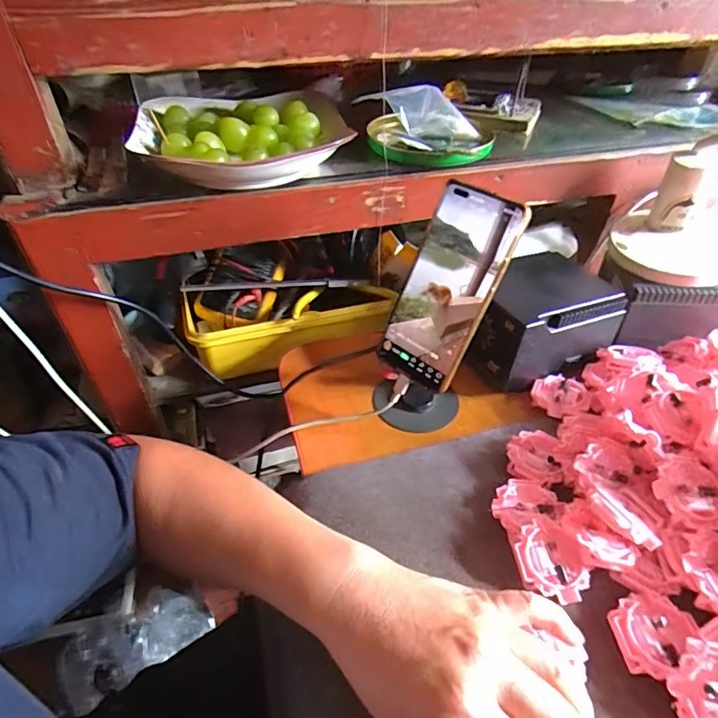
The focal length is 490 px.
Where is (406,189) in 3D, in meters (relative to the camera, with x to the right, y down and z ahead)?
(0.046, -0.165, 0.473)

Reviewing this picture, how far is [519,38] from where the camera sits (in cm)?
43.6

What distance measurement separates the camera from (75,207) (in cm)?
39.9

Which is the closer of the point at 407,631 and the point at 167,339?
the point at 407,631

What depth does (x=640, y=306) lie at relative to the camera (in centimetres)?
50.4

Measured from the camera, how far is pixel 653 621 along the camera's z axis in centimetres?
31.3

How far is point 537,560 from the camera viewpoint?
0.34 meters

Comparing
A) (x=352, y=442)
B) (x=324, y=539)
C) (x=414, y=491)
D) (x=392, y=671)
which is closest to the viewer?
(x=392, y=671)

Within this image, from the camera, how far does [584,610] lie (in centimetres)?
33.0

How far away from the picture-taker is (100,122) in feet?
1.71

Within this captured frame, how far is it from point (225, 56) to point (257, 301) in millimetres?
273

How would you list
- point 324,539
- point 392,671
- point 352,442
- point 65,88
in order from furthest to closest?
point 65,88 → point 352,442 → point 324,539 → point 392,671

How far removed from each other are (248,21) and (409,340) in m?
0.28

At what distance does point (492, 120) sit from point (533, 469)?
0.39 metres

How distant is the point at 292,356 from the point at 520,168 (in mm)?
307

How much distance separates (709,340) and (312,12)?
464 mm

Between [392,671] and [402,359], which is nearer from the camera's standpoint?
[392,671]

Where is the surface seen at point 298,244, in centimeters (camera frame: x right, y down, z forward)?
(-8.0, -15.0, 63.5)

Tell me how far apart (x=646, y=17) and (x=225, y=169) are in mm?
420

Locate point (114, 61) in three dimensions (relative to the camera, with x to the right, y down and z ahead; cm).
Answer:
(-18.0, -21.9, 35.8)

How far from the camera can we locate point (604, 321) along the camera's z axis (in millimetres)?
484

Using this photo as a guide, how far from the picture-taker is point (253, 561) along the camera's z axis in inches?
12.04

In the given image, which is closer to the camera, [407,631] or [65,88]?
[407,631]
